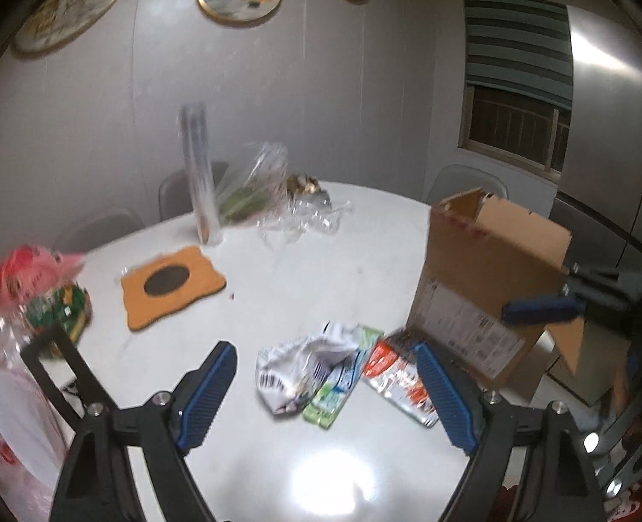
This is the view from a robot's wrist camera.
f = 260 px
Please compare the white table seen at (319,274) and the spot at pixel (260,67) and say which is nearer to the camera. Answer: white table seen at (319,274)
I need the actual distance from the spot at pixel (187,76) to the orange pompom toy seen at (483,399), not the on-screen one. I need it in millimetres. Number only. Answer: Orange pompom toy not found
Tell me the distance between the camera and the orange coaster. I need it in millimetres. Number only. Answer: 410
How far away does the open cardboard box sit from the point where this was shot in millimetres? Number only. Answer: 209
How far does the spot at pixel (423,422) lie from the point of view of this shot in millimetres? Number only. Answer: 220
